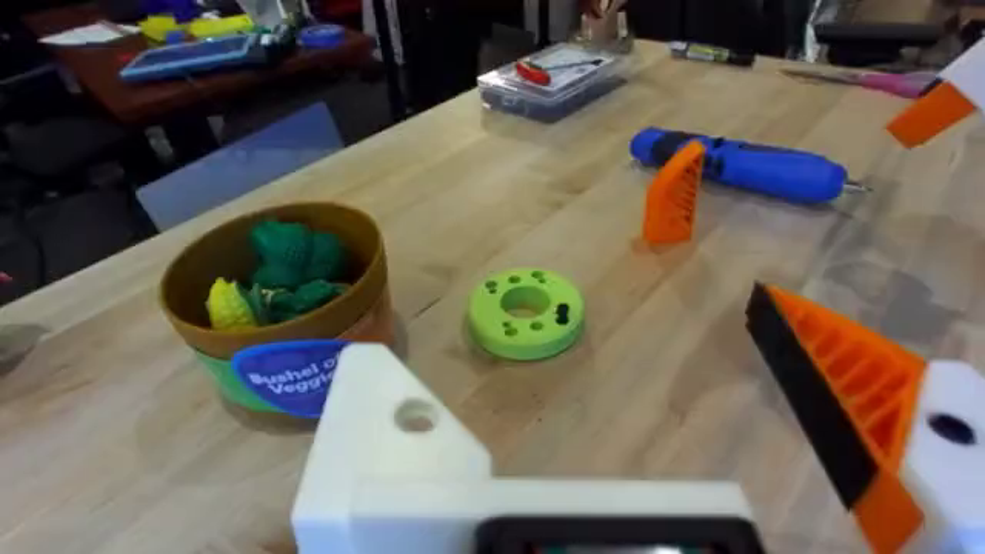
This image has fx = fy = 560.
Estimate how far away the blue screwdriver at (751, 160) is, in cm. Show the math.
True span ≈ 4.1 cm
Edges: (746, 188), (754, 145)
Span in pixels = √((754 - 746)² + (188 - 145)²) = 44 px
Depth = focal length × true span / span in pixels = 560 × 4.1 / 44 = 52.2 cm
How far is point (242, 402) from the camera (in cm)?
35.1
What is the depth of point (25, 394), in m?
0.416
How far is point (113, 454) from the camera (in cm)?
36.6
